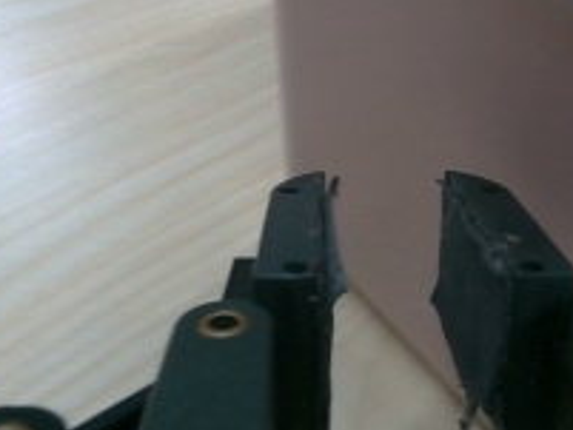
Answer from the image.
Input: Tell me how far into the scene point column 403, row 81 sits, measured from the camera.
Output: 0.11 m
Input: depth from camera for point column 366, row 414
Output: 0.17 m
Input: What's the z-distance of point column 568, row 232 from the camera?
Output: 0.09 m
